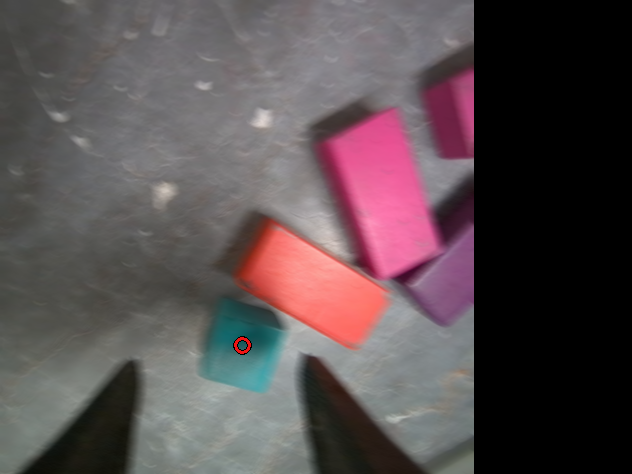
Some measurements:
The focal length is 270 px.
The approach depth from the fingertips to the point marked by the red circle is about 0.02 m.
